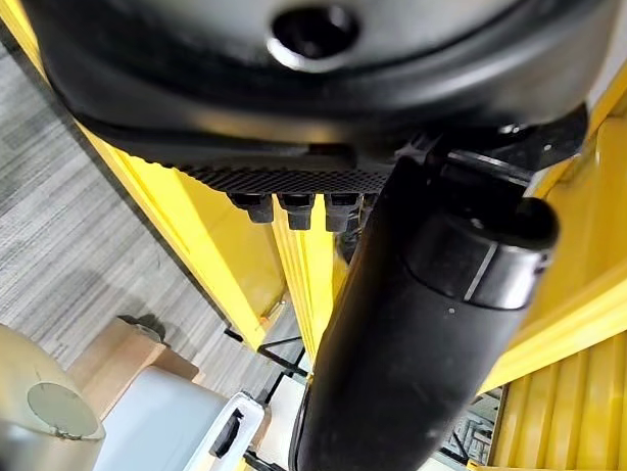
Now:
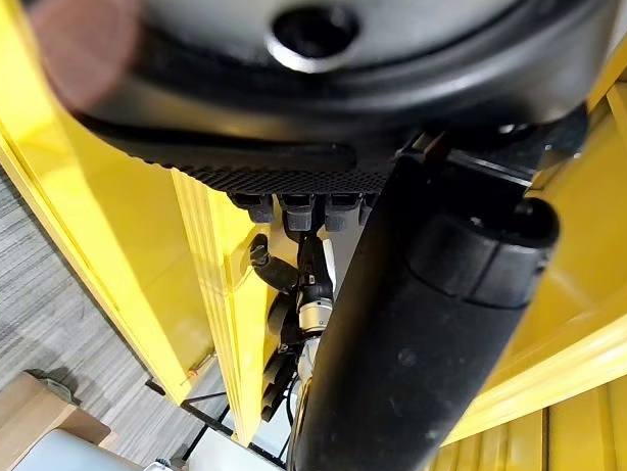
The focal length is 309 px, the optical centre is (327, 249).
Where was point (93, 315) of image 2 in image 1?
[168, 263]
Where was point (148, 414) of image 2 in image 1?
[231, 360]
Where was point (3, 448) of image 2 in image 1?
[105, 384]
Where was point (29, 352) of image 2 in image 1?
[117, 299]
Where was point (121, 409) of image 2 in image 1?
[206, 354]
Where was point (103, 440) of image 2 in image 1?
[195, 377]
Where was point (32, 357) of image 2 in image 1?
[120, 303]
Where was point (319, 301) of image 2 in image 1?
hidden
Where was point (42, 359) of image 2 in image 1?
[130, 305]
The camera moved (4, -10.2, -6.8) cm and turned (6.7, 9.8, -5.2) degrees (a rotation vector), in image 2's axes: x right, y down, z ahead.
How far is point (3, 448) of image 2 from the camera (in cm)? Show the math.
Same point in image 1: (105, 384)
Lens distortion: too large to triangulate
Depth by eye ~ 75.1 cm
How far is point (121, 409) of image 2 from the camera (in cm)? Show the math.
Same point in image 1: (206, 354)
Lens distortion: small
With the camera's turn undone = (206, 354) rotated by (-6.7, -9.8, 5.2) degrees = (119, 393)
Parallax in y = 393 - 409 = -16 px
Pixels from centre = 393 - 249 = 144 px
Depth = (focal length * move down - pixels from centre * move ahead) / parallax = (309 * (-10.2) - 144 * (-6.8)) / (-16) = (-3151.8 - (-979.2)) / (-16) = -2172.6 / (-16) = 135.8 cm
